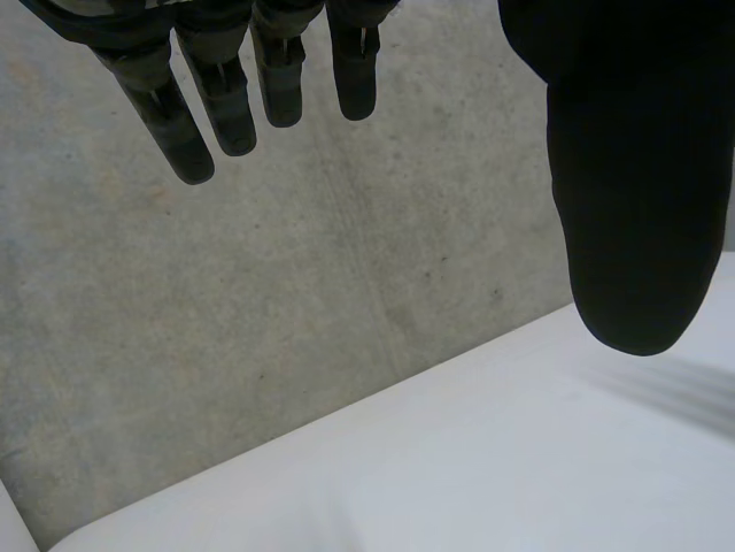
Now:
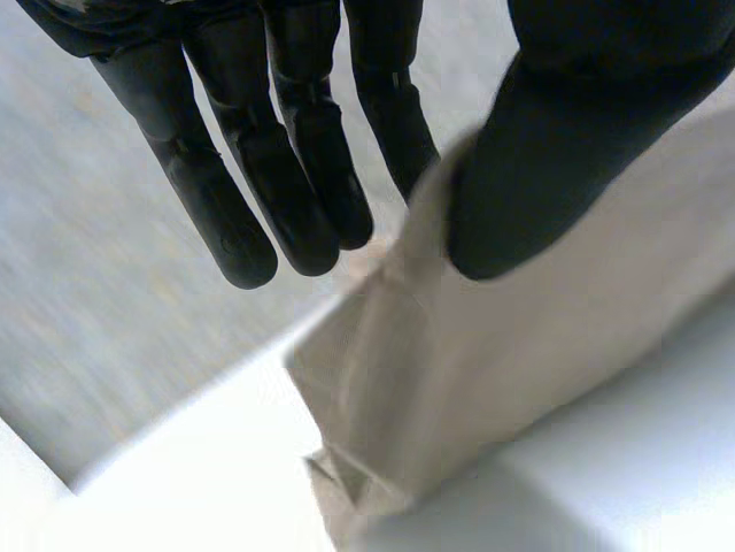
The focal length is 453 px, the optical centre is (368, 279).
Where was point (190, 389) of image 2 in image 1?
[181, 470]
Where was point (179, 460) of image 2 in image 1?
out of view
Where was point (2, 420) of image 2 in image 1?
out of view
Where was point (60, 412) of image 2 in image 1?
[53, 472]
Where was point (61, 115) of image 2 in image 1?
[132, 202]
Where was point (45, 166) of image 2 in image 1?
[105, 244]
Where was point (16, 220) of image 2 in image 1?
[65, 287]
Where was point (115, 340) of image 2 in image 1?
[124, 413]
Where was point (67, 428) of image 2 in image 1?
[55, 489]
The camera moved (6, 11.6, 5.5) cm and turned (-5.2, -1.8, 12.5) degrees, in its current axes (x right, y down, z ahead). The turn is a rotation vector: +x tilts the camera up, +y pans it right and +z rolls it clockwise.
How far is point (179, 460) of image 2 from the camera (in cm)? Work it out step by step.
Same point in image 1: out of view, so can't triangulate
Estimated depth ≈ 51.4 cm
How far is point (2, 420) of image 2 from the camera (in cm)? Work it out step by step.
Same point in image 1: out of view, so can't triangulate
Estimated depth ≈ 57.4 cm
